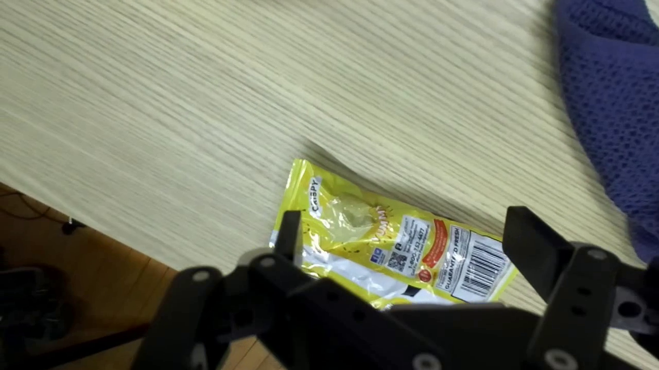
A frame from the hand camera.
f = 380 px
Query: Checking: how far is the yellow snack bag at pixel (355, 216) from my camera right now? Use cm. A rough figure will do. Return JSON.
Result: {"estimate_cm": 23}
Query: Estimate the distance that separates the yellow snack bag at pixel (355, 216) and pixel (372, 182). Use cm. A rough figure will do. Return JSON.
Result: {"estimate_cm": 3}
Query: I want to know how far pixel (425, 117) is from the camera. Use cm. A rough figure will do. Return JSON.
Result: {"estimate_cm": 24}
